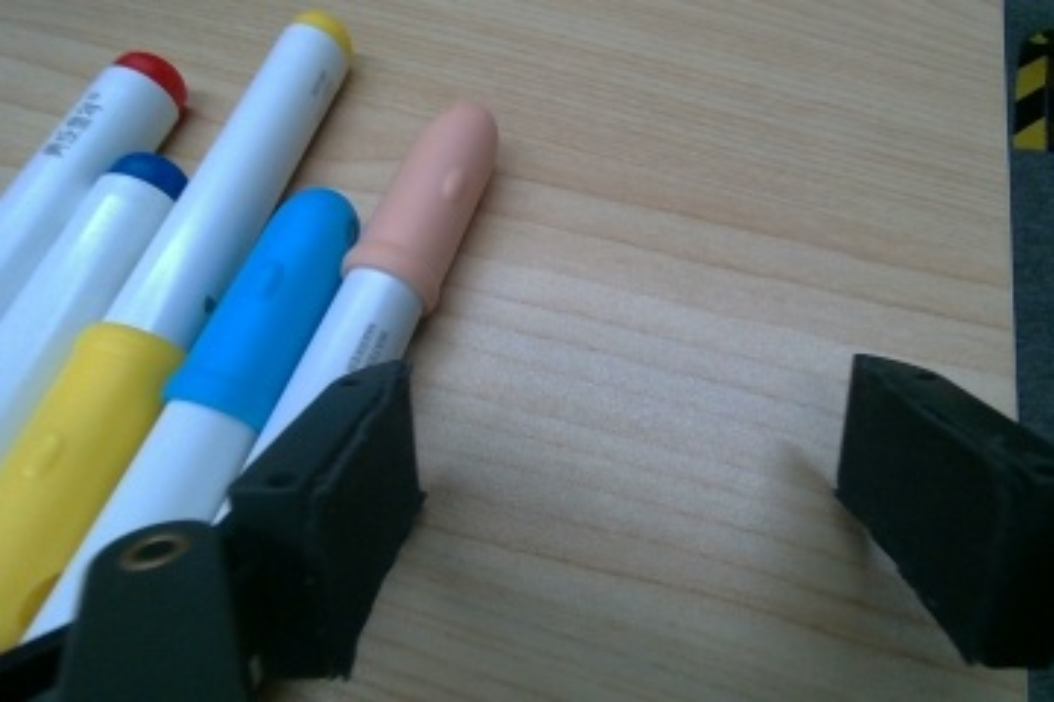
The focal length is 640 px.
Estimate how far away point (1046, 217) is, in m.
1.015
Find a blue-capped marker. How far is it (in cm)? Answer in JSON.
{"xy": [65, 296], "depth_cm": 10.6}
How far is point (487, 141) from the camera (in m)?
0.132
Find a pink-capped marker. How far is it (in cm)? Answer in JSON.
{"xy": [396, 261], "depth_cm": 11.1}
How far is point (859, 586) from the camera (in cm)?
10.0
